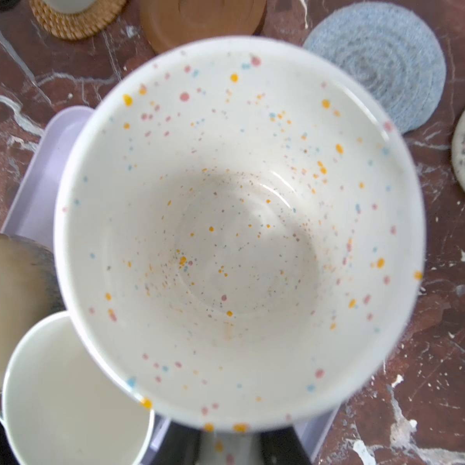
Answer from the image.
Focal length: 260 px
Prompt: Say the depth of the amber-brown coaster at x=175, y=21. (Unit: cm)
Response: Approximately 22.6 cm.

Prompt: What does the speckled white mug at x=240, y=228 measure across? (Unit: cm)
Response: I'd say 9.0 cm.

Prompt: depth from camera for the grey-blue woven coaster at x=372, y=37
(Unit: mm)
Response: Looks like 203 mm.

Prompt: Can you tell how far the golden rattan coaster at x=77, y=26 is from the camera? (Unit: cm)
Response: Somewhere near 24.4 cm.

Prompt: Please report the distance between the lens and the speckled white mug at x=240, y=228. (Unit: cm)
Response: The camera is 13.2 cm from the speckled white mug at x=240, y=228.

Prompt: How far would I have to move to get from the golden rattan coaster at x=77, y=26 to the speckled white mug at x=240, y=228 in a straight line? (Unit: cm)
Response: Roughly 25.5 cm in a straight line.

